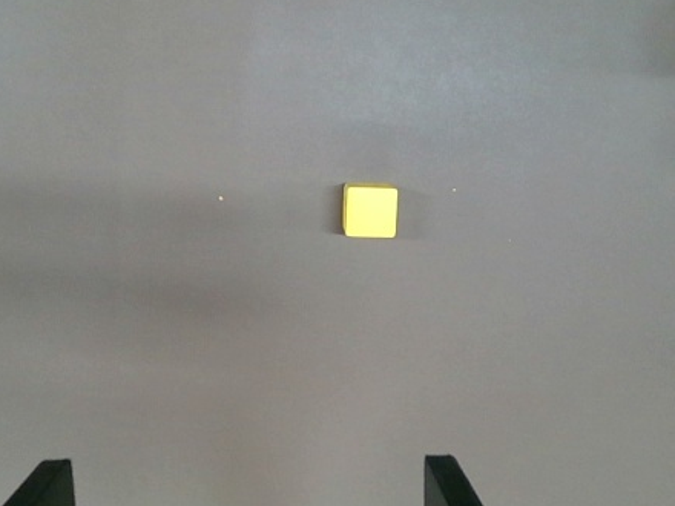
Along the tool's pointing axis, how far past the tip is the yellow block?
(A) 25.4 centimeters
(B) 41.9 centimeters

B

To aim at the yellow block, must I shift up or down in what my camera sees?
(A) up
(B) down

A

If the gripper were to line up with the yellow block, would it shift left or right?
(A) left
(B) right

B

